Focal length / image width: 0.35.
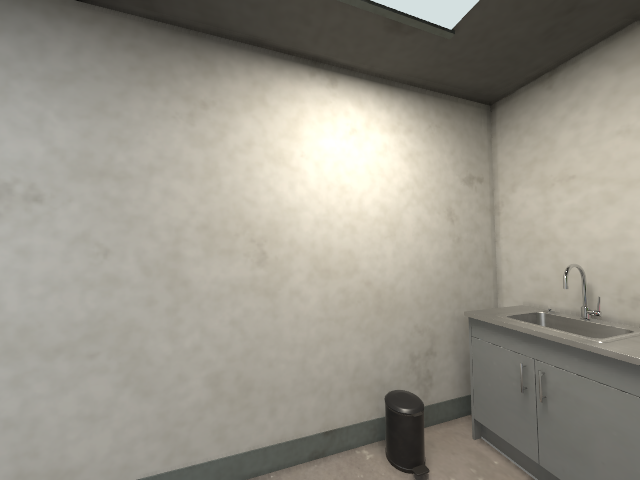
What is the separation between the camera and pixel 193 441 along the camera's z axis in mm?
1376

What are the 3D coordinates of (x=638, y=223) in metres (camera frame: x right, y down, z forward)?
(1.852, -0.096, 1.414)

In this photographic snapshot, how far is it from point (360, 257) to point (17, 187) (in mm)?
1901

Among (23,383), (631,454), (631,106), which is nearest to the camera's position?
(631,454)

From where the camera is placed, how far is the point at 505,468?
1516 mm

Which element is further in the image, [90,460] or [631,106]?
[631,106]

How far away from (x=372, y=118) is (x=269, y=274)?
4.539 feet

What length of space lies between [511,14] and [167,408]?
2.940 meters

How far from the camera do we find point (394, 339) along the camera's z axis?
1.821m

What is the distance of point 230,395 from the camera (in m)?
1.448

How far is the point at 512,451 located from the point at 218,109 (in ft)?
9.367

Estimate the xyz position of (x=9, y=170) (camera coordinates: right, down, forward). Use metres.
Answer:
(-1.508, -0.338, 1.181)

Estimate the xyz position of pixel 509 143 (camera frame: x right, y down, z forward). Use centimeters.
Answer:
(163.2, -83.1, 209.5)

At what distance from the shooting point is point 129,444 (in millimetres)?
1282

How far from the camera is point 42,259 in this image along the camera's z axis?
120.5cm

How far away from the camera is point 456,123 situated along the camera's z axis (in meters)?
2.116

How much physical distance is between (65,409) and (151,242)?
0.901 meters

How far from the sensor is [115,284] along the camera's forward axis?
4.247 feet

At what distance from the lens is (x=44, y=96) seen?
1.236 meters

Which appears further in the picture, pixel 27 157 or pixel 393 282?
pixel 393 282

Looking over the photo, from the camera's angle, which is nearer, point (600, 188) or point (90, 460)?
point (90, 460)

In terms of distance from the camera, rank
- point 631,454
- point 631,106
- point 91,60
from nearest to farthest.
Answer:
point 631,454 → point 91,60 → point 631,106

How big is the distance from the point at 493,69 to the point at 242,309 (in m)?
2.464
